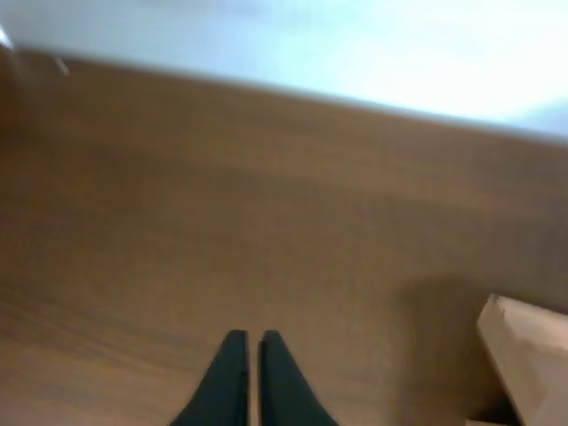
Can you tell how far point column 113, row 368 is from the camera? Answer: Around 40.0 centimeters.
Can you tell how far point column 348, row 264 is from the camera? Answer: Around 47.6 centimeters.
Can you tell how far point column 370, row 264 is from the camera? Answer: Around 47.8 centimeters.
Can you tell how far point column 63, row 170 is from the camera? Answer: Around 49.6 centimeters.
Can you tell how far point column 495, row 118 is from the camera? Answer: Around 57.1 centimeters.
